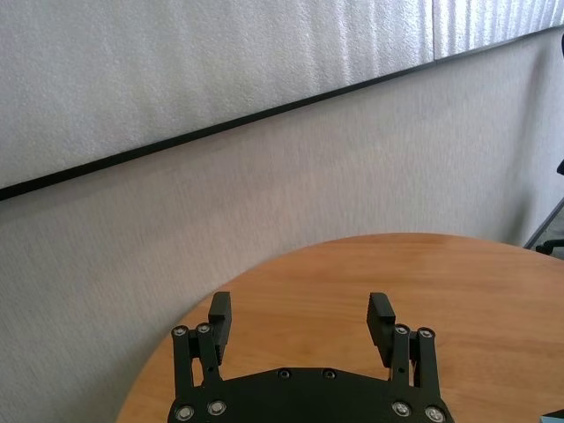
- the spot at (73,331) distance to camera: 0.431 meters
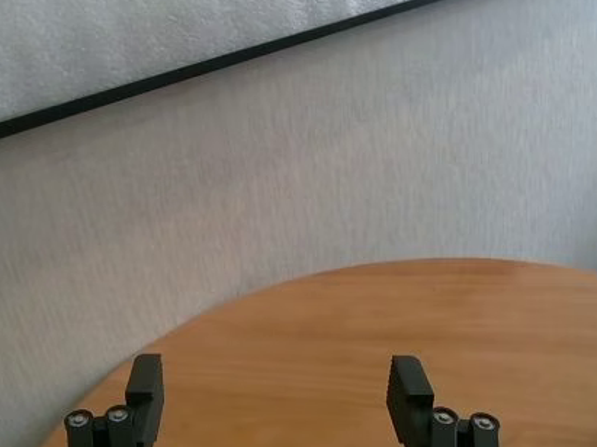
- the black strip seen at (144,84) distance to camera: 0.467 meters
